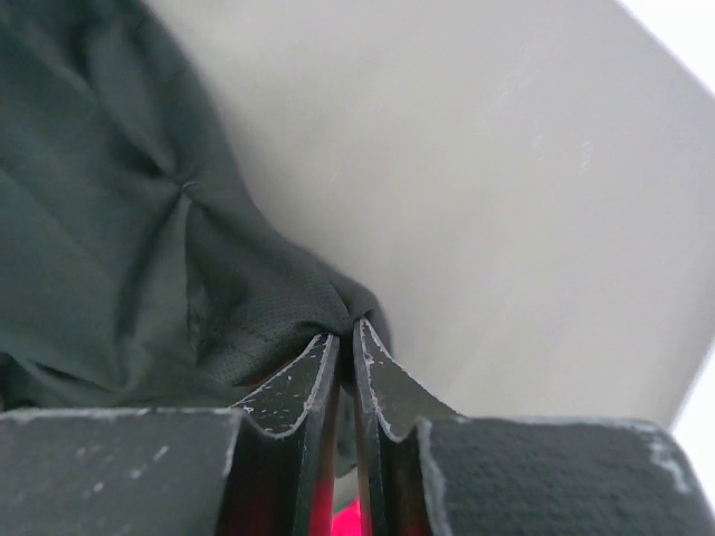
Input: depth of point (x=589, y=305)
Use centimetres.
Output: 37.9cm
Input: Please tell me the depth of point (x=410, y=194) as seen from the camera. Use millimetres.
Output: 349mm
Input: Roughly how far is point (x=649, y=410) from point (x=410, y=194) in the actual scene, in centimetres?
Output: 28.7cm
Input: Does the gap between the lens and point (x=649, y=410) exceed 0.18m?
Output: yes
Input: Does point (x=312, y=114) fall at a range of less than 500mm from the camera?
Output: yes
